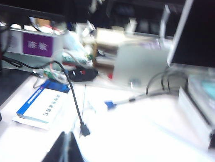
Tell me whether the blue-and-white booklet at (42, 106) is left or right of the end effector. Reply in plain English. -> Relative to the end effector, the blue-and-white booklet at (42, 106) falls on the left.
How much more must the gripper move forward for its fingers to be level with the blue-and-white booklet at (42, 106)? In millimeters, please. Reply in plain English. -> Along the gripper's pointing direction, the blue-and-white booklet at (42, 106) lies ahead of the fingertips by 327 mm.
